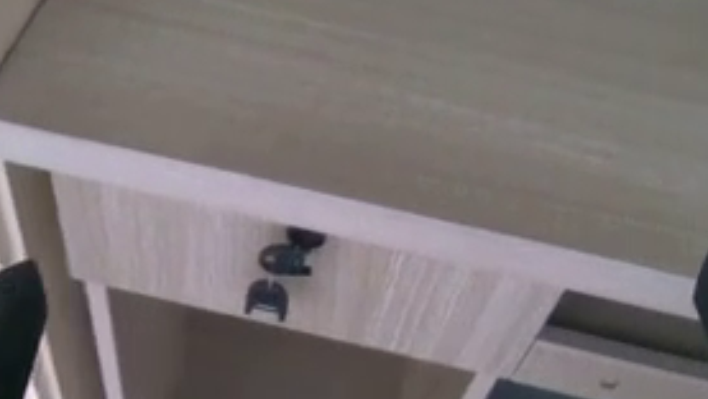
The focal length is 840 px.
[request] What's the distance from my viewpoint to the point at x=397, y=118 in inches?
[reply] Its depth is about 18.1in.
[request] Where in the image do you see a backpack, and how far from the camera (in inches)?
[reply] This image doesn't seem to have a backpack in it.
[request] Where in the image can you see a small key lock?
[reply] x=287, y=264
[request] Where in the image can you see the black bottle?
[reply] I can't tell, because I don't see any black bottle.
